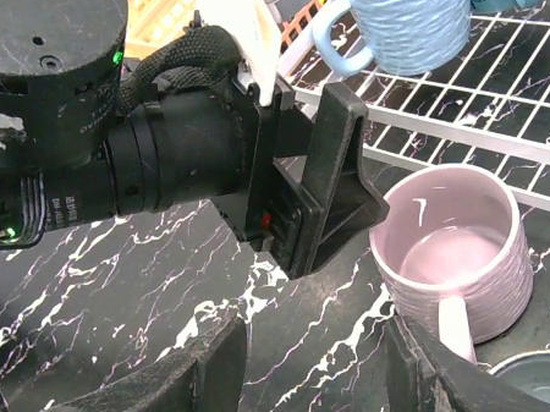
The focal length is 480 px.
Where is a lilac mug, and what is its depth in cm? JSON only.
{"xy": [447, 247], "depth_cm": 37.2}
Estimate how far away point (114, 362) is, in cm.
44.7
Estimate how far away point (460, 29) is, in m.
0.40
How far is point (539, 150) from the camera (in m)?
0.27
